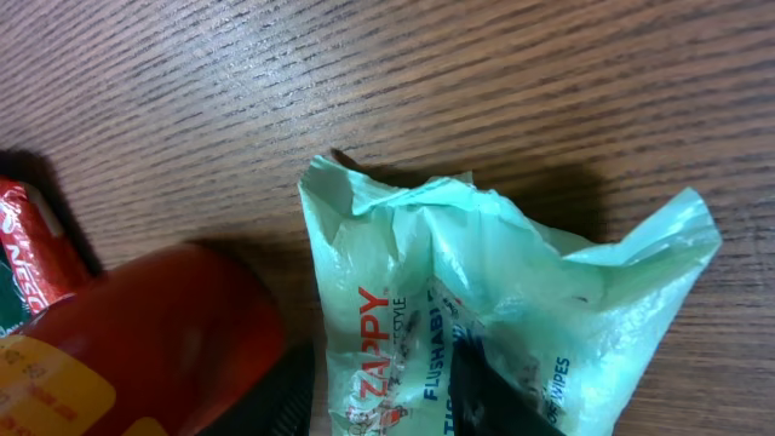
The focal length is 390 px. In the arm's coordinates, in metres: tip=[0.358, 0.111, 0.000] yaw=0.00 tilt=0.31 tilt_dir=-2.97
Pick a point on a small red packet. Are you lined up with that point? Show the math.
Small red packet: pixel (46, 265)
Going straight down, the gripper lands at: (382, 361)
Offset right in the picture ≈ -0.135 m
Offset up in the picture ≈ -0.010 m, after correcting for the viewing angle (in raw pixels, the point is above the landing spot)
Picture right, in the arm's axes = (cos(yaw), sin(yaw)) = (cos(0.00), sin(0.00)) = (1.000, 0.000)
Picture up, in the arm's axes = (-sin(yaw), cos(yaw)) = (0.000, 1.000)
Move = offset right × picture right + offset up × picture up = -0.135 × (1.000, 0.000) + (-0.010) × (0.000, 1.000) = (-0.135, -0.010) m
Target = tip + move = (0.358, 0.111) + (-0.135, -0.010) = (0.223, 0.101) m
Distance to move = √((-0.135)² + (-0.010)²) = 0.135 m
Lined up (within 0.02 m)? 0.135 ≥ 0.02, so no
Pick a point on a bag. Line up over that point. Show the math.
Bag: pixel (442, 270)
Going straight down, the gripper lands at: (382, 361)
Offset right in the picture ≈ 0.012 m
Offset up in the picture ≈ 0.027 m
Picture right, in the arm's axes = (cos(yaw), sin(yaw)) = (cos(0.00), sin(0.00)) = (1.000, 0.000)
Picture up, in the arm's axes = (-sin(yaw), cos(yaw)) = (0.000, 1.000)
Move = offset right × picture right + offset up × picture up = 0.012 × (1.000, 0.000) + 0.027 × (0.000, 1.000) = (0.012, 0.027) m
Target = tip + move = (0.358, 0.111) + (0.012, 0.027) = (0.370, 0.138) m
Distance to move = √(0.012² + 0.027²) = 0.030 m
Lined up before moving (within 0.02 m)? 0.030 ≥ 0.02, so no
